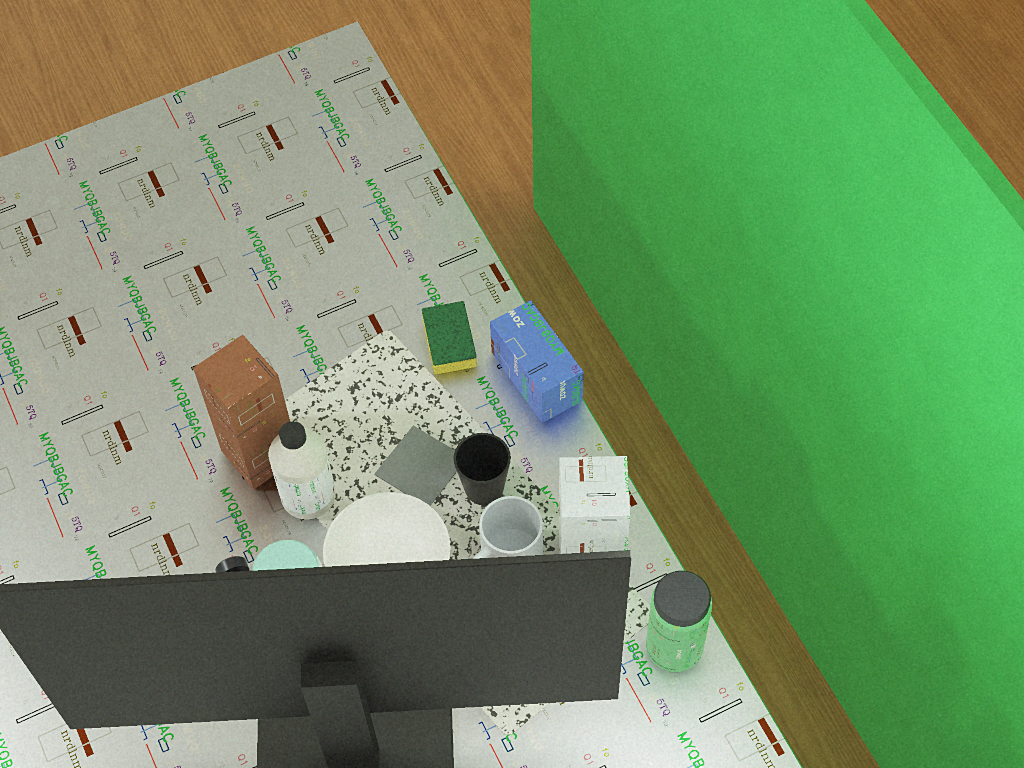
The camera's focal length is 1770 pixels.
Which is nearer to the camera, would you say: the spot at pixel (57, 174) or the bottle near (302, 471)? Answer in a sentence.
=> Between the spot at pixel (57, 174) and the bottle near (302, 471), the one more in the foreground is the bottle near (302, 471).
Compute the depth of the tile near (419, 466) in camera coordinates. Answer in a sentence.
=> From the lens, the tile near (419, 466) is about 2.17 m away.
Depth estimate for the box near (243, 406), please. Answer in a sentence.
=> The distance from the camera to the box near (243, 406) is 2.01 m.
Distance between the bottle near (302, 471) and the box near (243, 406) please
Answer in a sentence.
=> In the real scene, the bottle near (302, 471) and the box near (243, 406) are separated by 0.10 m, point to point.
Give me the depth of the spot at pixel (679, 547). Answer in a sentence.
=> The depth at the spot at pixel (679, 547) is 2.82 m.
